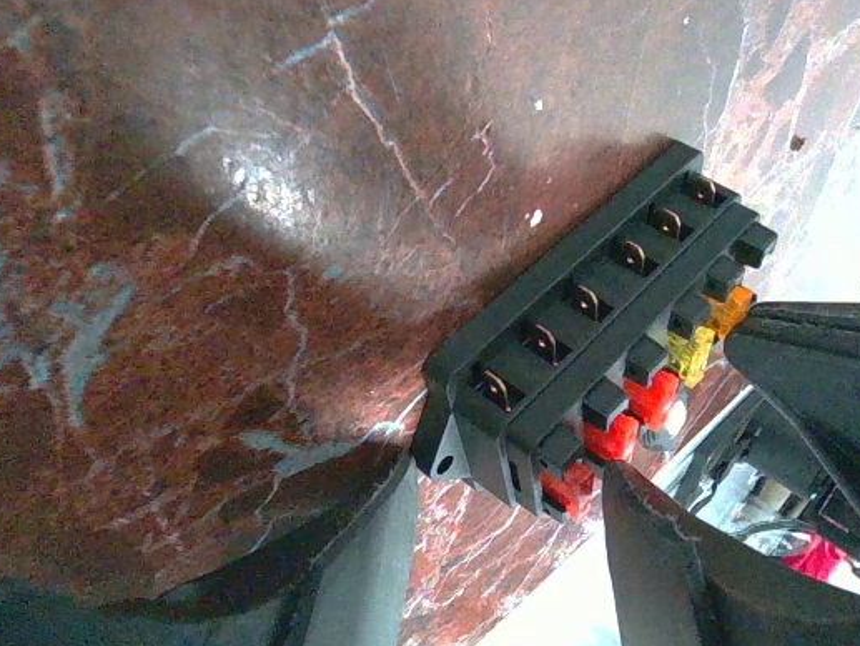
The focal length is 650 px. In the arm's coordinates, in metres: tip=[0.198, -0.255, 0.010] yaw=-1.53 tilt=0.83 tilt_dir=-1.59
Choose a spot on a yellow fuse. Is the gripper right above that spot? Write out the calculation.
Yellow fuse: at (687, 357)
Going straight down, the gripper lands at: (483, 463)
Offset right in the picture ≈ 0.050 m
Offset up in the picture ≈ 0.010 m
Picture right, in the arm's axes = (cos(yaw), sin(yaw)) = (cos(-1.53), sin(-1.53)) = (0.041, -0.999)
Picture up, in the arm's axes = (-sin(yaw), cos(yaw)) = (0.999, 0.041)
Move = offset right · picture right + offset up · picture up = 0.050 · (0.041, -0.999) + 0.010 · (0.999, 0.041) = (0.012, -0.050) m
Goal = tip + move = (0.198, -0.255) + (0.012, -0.050) = (0.210, -0.305) m
Distance to move = √(0.012² + (-0.050)²) = 0.051 m
Lined up (within 0.02 m)? 0.051 ≥ 0.02, so no
